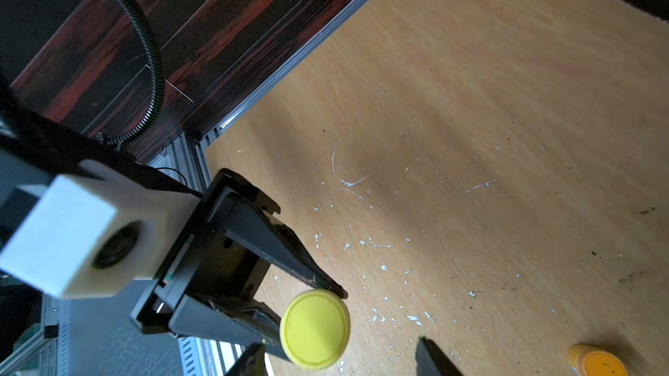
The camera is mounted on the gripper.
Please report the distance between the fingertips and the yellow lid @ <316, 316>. approx 1.0 in
